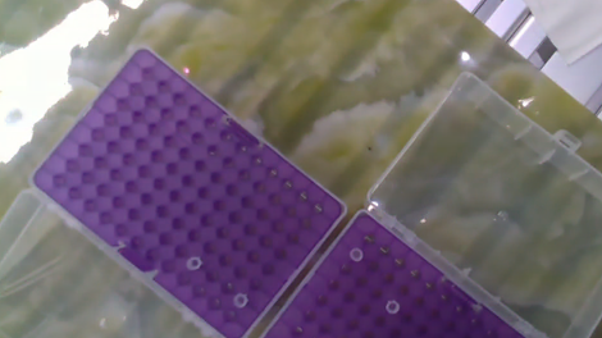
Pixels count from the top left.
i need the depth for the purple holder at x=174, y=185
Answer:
about 10.5 inches
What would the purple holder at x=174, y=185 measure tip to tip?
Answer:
about 4.7 inches
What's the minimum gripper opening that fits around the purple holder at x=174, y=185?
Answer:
about 3.1 inches
